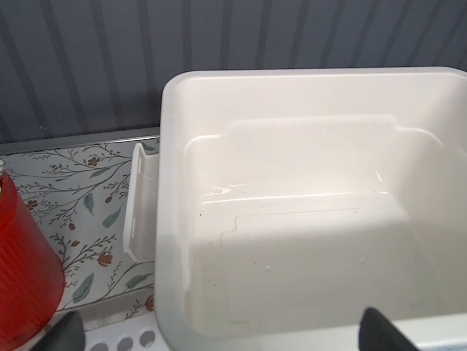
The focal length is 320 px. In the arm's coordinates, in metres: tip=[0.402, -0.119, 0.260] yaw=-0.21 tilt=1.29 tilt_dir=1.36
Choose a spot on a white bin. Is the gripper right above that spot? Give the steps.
White bin: pixel (348, 189)
Going straight down, the gripper lands: below the picture
Error right in the picture: about 0.182 m
Error up in the picture: about 0.241 m
Picture right, in the arm's axes = (cos(yaw), sin(yaw)) = (cos(-0.21), sin(-0.21)) = (0.978, -0.208)
Picture up, in the arm's axes = (-sin(yaw), cos(yaw)) = (0.208, 0.978)
Move = error right * picture right + error up * picture up = 0.182 * (0.978, -0.208) + 0.241 * (0.208, 0.978) = (0.228, 0.198) m
Goal = tip + move = (0.402, -0.119) + (0.228, 0.198) = (0.630, 0.079) m
Distance to move = sqrt(0.228^2 + 0.198^2) = 0.302 m
Lined up (within 0.02 m)? 0.302 >= 0.02, so no
